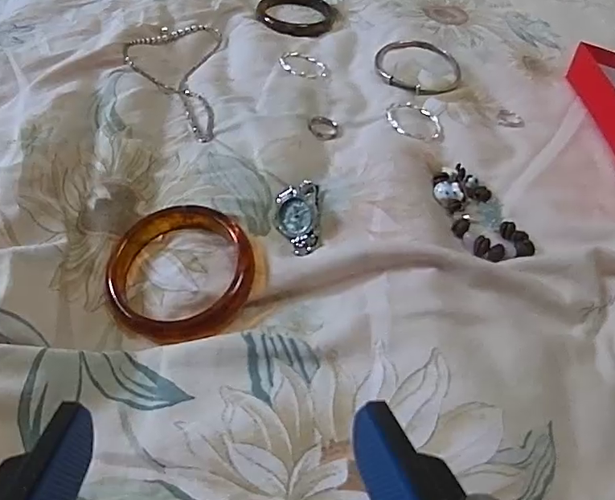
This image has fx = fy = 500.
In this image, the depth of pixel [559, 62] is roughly 41 centimetres.
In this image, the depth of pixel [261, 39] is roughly 40 centimetres.
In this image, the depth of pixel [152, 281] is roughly 24 centimetres.
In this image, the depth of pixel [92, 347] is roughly 21 centimetres.
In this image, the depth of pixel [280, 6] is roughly 45 centimetres.
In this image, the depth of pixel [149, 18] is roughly 38 centimetres.
